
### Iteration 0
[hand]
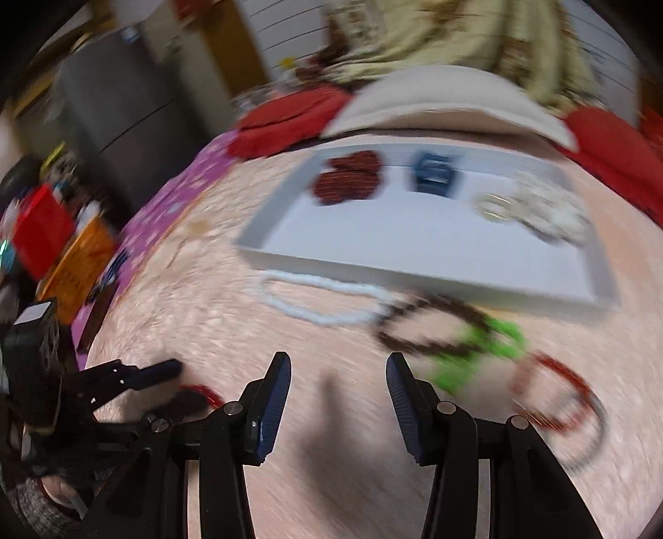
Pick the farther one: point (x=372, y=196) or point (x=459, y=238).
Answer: point (x=372, y=196)

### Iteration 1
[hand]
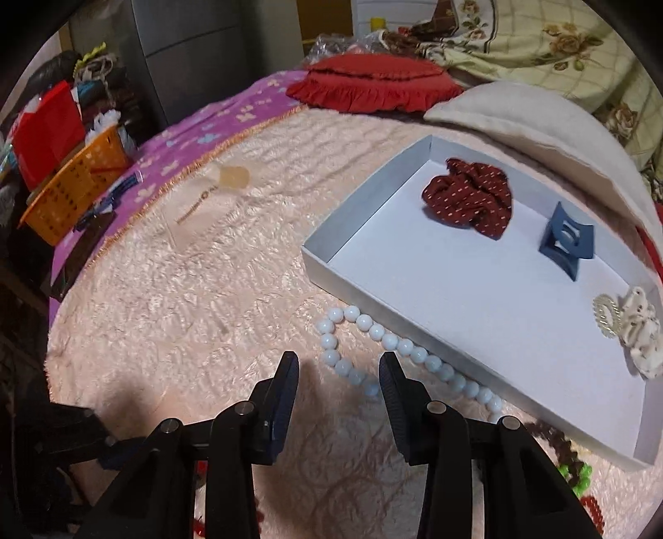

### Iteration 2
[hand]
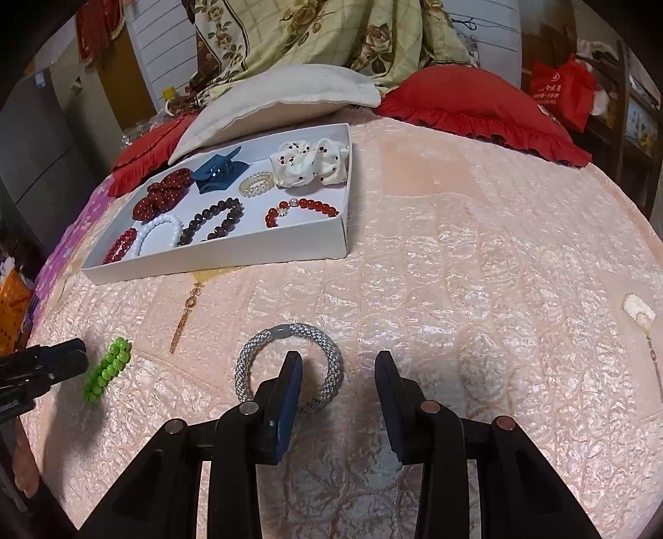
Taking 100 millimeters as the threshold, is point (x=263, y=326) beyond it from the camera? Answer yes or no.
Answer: yes
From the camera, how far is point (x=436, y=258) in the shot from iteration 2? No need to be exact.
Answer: 160 millimeters
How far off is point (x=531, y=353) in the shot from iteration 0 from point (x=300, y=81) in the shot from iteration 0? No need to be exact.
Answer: 1041 millimeters

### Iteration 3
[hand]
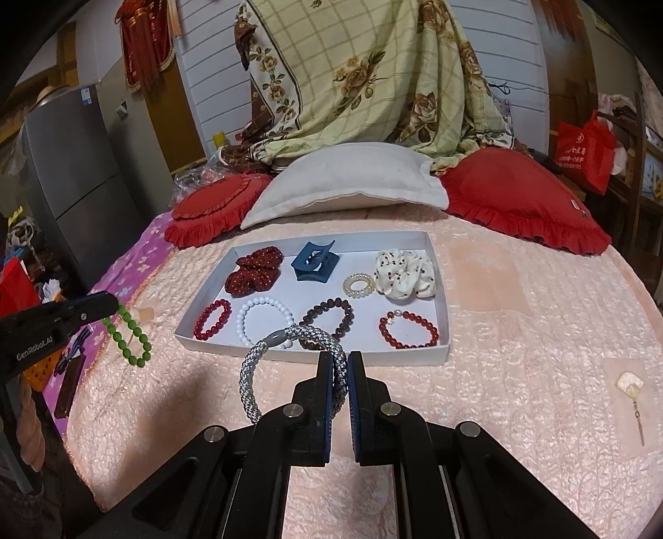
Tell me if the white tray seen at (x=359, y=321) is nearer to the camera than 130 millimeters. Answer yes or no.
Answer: no
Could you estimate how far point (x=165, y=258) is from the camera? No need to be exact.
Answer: 566 millimeters
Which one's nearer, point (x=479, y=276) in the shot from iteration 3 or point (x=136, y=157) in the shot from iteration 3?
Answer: point (x=479, y=276) in the shot from iteration 3
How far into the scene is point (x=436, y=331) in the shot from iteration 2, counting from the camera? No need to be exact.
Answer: 130 millimeters
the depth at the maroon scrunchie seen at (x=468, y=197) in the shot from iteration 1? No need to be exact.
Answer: 166 millimeters
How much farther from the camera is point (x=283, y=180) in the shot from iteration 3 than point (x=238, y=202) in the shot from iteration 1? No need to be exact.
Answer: 285 millimeters
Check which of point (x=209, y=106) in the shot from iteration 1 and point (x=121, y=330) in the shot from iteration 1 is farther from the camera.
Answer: point (x=209, y=106) in the shot from iteration 1
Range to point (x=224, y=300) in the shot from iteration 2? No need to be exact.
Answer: 169 millimeters
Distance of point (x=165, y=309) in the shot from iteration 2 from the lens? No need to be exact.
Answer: 175 millimeters
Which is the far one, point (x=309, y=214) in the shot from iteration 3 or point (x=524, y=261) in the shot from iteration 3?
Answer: point (x=309, y=214) in the shot from iteration 3
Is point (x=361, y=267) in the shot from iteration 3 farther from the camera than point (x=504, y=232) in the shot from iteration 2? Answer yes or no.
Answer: yes
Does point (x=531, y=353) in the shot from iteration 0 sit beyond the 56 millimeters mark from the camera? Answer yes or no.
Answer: yes
